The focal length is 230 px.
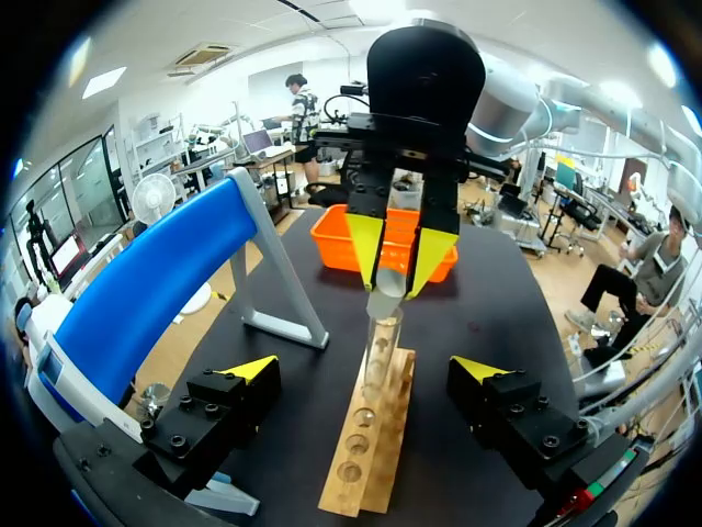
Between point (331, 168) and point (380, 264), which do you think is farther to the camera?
point (331, 168)

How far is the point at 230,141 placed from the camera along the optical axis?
1999mm

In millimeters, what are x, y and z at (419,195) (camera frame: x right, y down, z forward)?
(612, -840, 2339)

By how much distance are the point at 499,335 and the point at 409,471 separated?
11.08 inches

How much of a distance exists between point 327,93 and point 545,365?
5.649m

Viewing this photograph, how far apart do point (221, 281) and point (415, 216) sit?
66.70 inches

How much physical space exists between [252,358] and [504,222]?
7.105 feet

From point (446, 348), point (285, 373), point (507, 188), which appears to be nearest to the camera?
point (285, 373)

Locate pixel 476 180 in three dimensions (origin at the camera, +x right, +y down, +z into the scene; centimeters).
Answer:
(212.9, -175.4, 371.8)

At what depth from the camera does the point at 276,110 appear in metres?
4.301

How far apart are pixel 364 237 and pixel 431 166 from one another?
0.254 feet

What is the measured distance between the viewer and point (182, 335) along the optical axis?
124.1cm

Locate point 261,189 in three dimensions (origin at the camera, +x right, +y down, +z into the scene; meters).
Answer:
(-1.116, -0.948, 2.295)

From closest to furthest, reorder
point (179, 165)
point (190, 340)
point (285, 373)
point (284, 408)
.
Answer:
1. point (284, 408)
2. point (285, 373)
3. point (190, 340)
4. point (179, 165)

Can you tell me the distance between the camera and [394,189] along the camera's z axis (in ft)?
7.688

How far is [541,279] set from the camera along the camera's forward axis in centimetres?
163.5

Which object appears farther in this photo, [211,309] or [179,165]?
[179,165]

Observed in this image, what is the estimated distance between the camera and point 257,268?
0.506 metres

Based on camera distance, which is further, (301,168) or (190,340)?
(301,168)

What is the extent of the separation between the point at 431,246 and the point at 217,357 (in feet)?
1.234

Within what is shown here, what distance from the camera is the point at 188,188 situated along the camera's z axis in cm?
295.4

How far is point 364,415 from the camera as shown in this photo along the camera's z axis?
20.1 cm

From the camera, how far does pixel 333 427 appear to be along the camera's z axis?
0.845ft
